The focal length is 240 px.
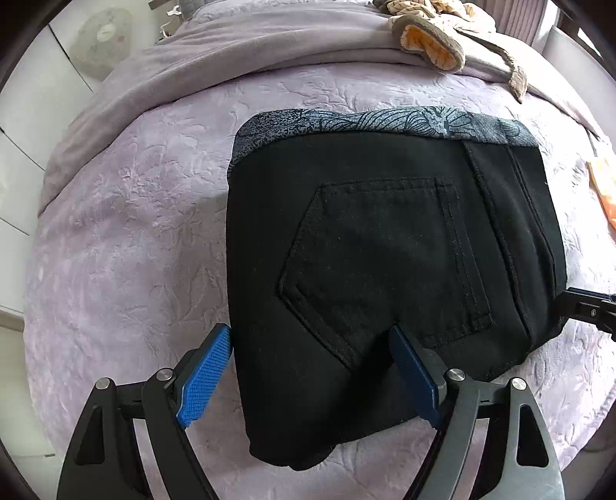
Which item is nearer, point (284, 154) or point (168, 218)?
point (284, 154)

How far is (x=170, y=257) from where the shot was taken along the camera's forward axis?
0.18m

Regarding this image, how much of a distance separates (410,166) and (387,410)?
148 millimetres

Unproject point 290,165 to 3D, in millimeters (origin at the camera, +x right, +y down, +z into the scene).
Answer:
(-11, -57, 134)

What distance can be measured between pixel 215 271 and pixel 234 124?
0.17 m

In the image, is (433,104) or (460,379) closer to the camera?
(460,379)

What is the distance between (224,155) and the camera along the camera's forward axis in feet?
0.68

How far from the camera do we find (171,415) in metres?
0.05

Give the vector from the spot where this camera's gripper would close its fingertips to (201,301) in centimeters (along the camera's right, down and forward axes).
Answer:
(-8.2, -0.4, 3.6)

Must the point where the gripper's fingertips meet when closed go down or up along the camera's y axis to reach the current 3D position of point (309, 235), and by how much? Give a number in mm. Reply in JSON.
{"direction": "up", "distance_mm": 48}

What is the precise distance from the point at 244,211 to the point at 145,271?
0.409 feet

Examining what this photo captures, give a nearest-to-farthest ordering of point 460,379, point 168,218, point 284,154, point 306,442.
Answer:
point 460,379 < point 306,442 < point 284,154 < point 168,218

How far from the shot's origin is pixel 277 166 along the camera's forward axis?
13.5 centimetres

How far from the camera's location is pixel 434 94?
0.741 feet

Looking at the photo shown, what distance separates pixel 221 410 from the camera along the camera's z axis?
5.62 inches

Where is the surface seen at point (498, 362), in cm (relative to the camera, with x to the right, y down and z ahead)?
(12.2, 6.5, 10.3)

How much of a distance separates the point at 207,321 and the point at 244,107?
0.25 metres

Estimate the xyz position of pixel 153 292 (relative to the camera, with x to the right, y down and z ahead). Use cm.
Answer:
(-13.3, 2.7, 17.2)

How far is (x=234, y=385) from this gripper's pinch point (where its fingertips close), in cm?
8.0

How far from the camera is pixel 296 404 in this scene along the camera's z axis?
0.10m

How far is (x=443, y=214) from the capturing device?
0.13 meters

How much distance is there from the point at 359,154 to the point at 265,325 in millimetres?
117

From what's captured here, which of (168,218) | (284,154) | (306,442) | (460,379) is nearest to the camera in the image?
(460,379)

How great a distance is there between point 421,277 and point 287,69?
34.6cm

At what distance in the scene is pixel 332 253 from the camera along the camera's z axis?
0.12 meters

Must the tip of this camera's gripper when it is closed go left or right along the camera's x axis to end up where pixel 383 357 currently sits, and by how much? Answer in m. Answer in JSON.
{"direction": "right", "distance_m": 0.039}

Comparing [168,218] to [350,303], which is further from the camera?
[168,218]
